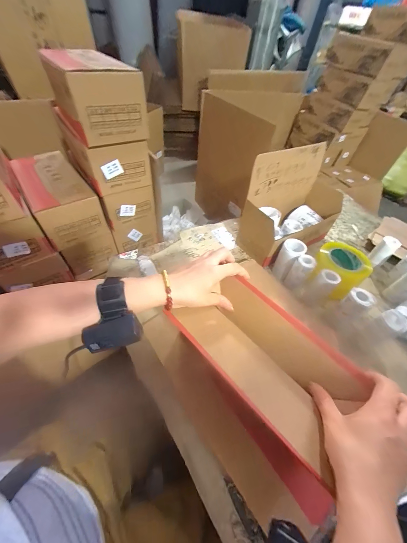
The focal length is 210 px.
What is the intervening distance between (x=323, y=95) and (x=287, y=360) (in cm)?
169.1

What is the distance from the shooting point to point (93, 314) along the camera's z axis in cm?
28.3

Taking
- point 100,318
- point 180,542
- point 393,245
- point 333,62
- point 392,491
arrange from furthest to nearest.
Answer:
point 333,62 → point 393,245 → point 180,542 → point 100,318 → point 392,491

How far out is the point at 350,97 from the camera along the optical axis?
119.8cm

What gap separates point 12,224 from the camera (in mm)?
423

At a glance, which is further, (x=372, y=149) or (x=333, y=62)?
(x=372, y=149)

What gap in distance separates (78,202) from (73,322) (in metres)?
0.302

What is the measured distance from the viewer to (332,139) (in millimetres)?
1294

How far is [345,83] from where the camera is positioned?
1.204m

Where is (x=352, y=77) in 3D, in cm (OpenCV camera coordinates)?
(81.0, -105.4, 116.8)

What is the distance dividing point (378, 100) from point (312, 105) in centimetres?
35.0

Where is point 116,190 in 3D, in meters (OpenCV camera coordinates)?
(-0.206, -0.192, 0.507)

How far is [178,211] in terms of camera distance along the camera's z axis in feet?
4.018

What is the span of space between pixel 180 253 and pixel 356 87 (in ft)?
4.570

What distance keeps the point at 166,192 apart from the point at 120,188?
1732mm

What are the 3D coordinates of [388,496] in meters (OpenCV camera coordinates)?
(0.158, 0.192, 0.183)

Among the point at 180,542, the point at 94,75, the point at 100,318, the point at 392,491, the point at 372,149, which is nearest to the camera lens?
the point at 392,491

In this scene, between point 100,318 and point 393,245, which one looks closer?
point 100,318

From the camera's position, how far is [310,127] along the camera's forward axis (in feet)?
4.683

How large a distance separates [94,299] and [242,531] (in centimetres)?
40.5

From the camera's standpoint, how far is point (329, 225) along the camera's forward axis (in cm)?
70.6

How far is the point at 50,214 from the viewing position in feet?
1.459

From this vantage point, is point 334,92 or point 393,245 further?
point 334,92
